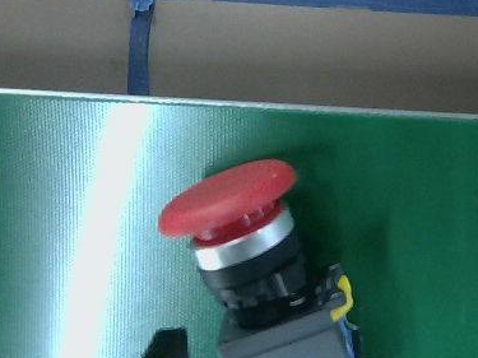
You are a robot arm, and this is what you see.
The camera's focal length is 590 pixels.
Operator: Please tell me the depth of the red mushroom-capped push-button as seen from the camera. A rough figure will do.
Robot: 159 millimeters
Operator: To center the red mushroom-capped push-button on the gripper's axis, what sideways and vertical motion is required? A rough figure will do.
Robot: Left 32 millimeters, then up 37 millimeters
